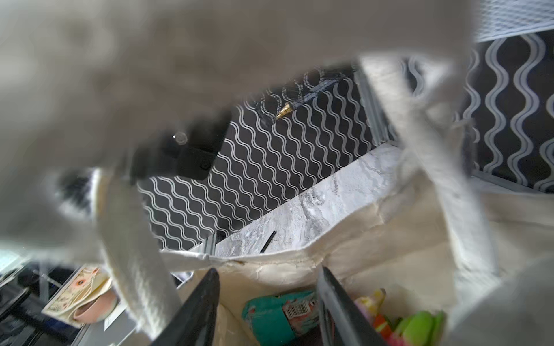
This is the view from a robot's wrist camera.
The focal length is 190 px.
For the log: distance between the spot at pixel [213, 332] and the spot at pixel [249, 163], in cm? Best guess: 61.7cm.
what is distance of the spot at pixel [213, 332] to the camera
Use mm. About 82mm from the camera.
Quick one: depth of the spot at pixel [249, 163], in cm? Looks like 69.2cm.
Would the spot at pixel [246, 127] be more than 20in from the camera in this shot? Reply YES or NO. YES
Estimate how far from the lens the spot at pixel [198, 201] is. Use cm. I'd estimate 70.7cm.
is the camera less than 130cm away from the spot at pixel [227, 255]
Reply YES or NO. YES
